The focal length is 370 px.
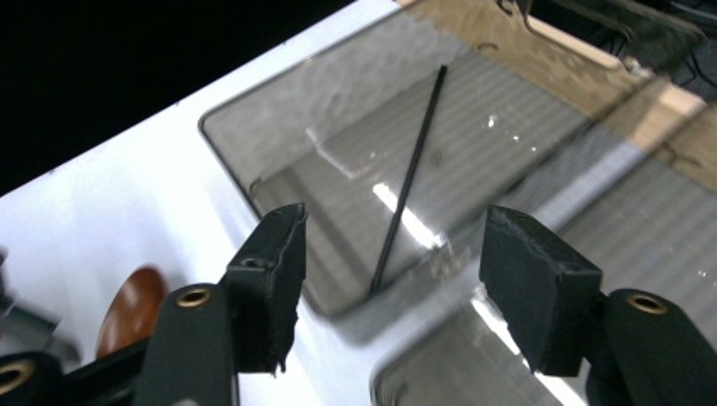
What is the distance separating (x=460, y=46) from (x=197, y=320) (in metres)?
0.330

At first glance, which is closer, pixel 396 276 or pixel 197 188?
pixel 396 276

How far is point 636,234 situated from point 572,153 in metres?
0.079

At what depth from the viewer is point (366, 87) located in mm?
291

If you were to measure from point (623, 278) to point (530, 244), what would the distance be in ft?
0.598

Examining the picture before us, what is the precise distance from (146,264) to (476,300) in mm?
233

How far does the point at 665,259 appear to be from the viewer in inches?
8.45

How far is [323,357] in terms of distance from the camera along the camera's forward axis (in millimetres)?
217

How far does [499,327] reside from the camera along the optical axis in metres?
0.210

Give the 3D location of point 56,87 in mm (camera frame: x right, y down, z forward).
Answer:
(-332, -128, 402)

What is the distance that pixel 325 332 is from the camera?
22.5 centimetres

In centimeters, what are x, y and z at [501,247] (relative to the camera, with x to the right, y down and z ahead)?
(3.6, 1.1, 9.1)

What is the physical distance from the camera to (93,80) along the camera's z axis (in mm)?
413

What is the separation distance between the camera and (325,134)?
0.299 meters

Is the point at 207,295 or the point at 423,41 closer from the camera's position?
the point at 207,295

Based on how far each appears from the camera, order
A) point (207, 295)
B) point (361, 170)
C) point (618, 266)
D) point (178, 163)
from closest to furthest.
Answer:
point (207, 295)
point (618, 266)
point (361, 170)
point (178, 163)

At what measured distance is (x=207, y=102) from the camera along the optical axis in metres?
0.357
